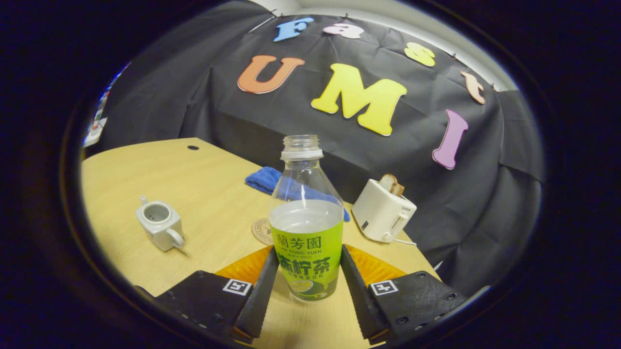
**Depth-wise, the point at (354,140) or the point at (199,238): which comes first?**
point at (199,238)

**please estimate depth for the point at (242,79)
[cm] Just the number.**
64.2

**Please estimate how far the point at (252,171) lies from the point at (199,238). [cm] Just the number.**
42.6

**Work out how far the point at (252,171) is from the camera's viewpoint. [cm] Just the number.**
59.8

**Compute the depth of the point at (226,194) in camera coordinates. [cm] Just the number.**
37.8

